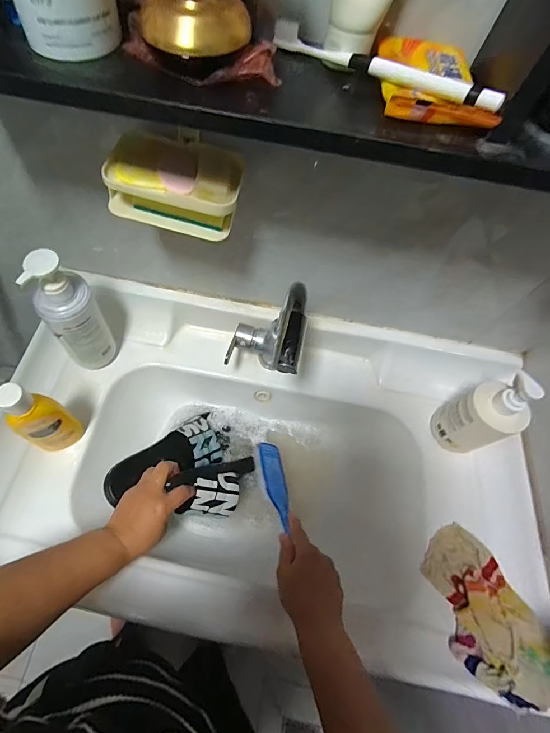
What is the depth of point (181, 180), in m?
0.367
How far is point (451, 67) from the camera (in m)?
0.264
